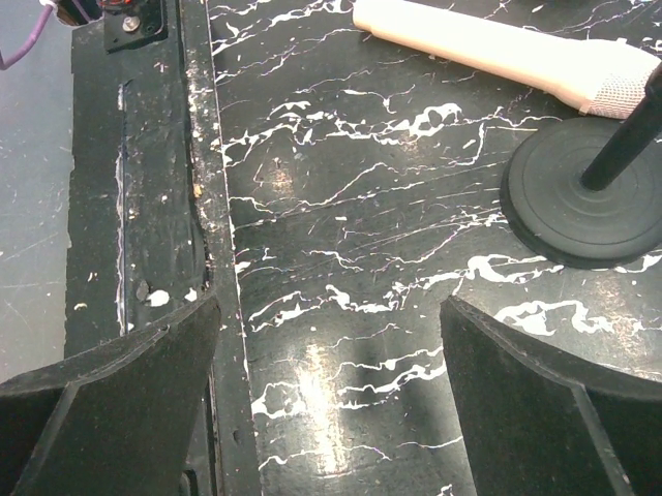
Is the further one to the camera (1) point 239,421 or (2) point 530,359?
(1) point 239,421

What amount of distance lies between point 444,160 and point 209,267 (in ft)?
0.676

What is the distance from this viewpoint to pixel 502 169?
0.301m

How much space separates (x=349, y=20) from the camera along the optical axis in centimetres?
37.5

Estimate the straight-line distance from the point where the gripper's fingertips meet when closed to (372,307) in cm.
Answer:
14.5

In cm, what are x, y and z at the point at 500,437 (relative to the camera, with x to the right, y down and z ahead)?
(4.0, 4.4, 9.6)

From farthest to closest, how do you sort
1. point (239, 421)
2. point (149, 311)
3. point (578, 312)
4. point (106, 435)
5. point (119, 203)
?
1. point (119, 203)
2. point (149, 311)
3. point (239, 421)
4. point (578, 312)
5. point (106, 435)

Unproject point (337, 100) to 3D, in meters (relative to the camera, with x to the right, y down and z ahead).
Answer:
(0.005, -0.131, 0.350)

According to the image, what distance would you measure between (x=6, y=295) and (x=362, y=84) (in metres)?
0.366

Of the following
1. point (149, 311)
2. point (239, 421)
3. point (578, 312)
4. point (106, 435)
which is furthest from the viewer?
point (149, 311)

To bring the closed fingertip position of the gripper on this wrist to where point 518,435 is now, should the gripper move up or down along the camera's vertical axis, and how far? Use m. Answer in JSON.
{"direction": "down", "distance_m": 0.020}

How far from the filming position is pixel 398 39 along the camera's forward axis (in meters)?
0.341

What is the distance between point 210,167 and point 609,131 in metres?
0.312

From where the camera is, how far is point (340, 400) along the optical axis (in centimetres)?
27.4

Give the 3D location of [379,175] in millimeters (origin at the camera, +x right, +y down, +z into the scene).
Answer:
(37, -61, 320)

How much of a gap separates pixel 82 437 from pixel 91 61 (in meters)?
0.482

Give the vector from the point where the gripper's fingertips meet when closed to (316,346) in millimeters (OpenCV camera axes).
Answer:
(-10, 47, 140)

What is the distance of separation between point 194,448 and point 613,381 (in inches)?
11.24

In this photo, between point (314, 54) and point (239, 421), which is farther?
point (314, 54)

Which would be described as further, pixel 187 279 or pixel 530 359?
pixel 187 279

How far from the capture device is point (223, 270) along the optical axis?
12.95 inches

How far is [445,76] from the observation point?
0.336m

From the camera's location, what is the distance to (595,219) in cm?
26.1

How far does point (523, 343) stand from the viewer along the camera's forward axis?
0.097m

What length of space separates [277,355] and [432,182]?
0.174m

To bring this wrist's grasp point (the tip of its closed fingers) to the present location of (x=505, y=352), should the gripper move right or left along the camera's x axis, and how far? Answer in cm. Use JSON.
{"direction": "right", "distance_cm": 4.2}

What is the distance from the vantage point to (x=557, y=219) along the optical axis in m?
0.266
